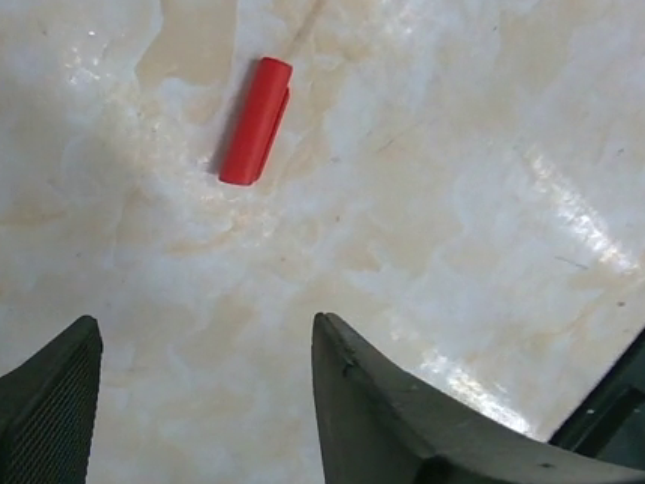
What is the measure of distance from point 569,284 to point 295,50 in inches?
6.35

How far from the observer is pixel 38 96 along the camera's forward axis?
185 mm

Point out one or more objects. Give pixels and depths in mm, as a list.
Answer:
- small red cap [256, 142]: 210 mm

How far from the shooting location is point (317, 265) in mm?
243

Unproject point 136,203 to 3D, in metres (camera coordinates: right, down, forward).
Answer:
(-0.061, -0.013, 0.207)

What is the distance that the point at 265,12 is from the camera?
20.9 cm

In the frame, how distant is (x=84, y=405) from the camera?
11.7 centimetres

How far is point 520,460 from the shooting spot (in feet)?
0.234

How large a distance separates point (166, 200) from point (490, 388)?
6.63 inches

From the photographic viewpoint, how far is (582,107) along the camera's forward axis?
274 millimetres

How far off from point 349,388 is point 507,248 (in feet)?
0.608

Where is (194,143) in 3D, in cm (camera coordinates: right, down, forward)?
(-4.2, -3.2, 21.0)

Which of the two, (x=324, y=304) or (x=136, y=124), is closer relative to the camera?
(x=136, y=124)

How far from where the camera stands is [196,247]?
220 millimetres

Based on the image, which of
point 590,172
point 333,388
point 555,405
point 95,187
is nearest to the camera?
point 333,388

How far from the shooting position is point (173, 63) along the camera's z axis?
20.0 cm

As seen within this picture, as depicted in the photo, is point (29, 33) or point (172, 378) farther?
point (172, 378)

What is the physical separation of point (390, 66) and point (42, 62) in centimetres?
11.7
